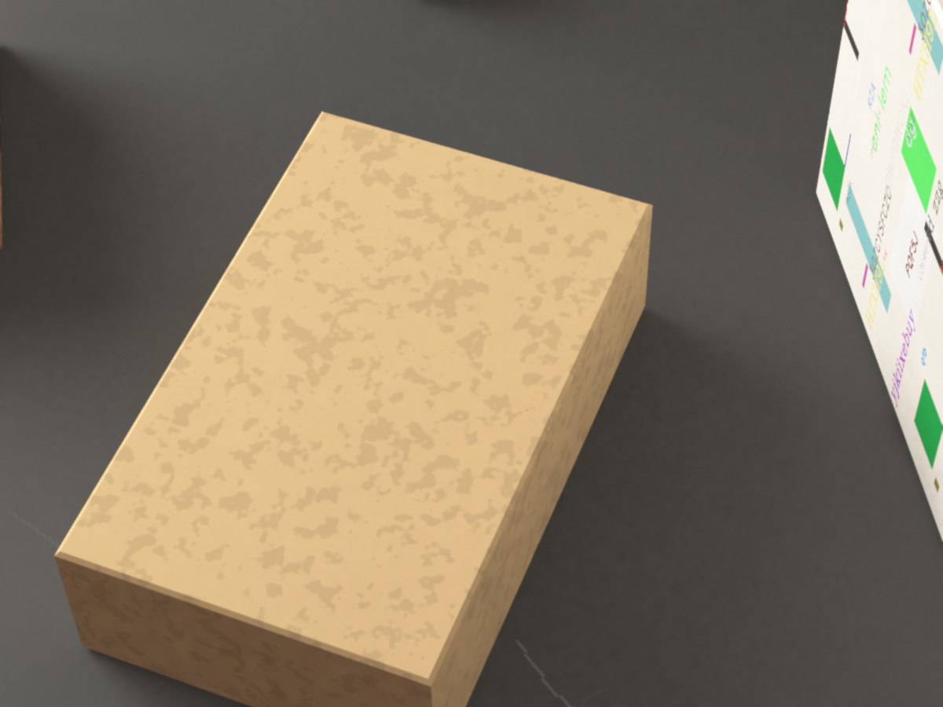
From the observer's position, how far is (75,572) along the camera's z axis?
15.10 inches

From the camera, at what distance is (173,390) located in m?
0.40

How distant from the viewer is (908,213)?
0.41 metres

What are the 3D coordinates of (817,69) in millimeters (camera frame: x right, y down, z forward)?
(79, -65, 496)

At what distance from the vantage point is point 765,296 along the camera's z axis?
45.6cm

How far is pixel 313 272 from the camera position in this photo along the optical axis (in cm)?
41.9

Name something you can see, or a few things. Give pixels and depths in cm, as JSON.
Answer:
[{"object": "box", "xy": [362, 429], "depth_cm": 39.6}]

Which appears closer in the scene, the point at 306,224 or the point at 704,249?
the point at 306,224

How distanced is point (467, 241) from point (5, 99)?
0.13 m

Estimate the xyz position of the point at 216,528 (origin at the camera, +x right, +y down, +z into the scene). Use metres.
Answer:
(-0.045, 0.031, 0.384)

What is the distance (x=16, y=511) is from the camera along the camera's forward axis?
42.6 cm

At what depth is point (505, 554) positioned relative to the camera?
1.286ft

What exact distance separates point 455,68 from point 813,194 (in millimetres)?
87

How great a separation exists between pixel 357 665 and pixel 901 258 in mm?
133

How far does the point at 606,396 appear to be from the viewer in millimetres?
441

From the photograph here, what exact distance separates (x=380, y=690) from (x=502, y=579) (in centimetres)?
3.5

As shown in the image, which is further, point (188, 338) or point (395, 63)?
point (395, 63)
